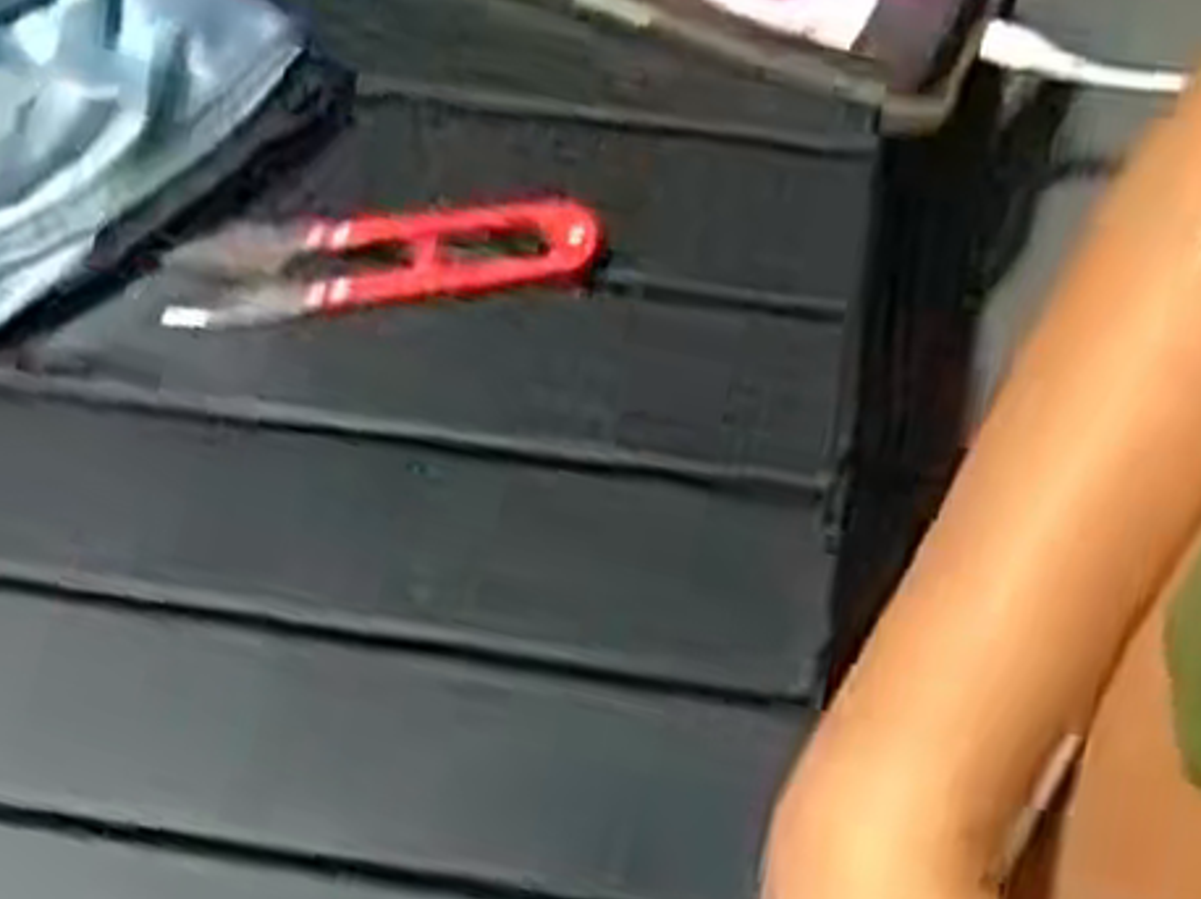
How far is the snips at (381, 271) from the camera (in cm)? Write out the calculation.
Edge pixels: (168, 268), (603, 228)
Physical size ~ 11.9 cm
Size in the image = sqrt((603 - 168)**2 + (268 - 228)**2) = 437 px
Focal length ~ 1950 px
Depth = focal length * physical size / size in the image = 1950 * 11.9 / 437 = 53.1 cm
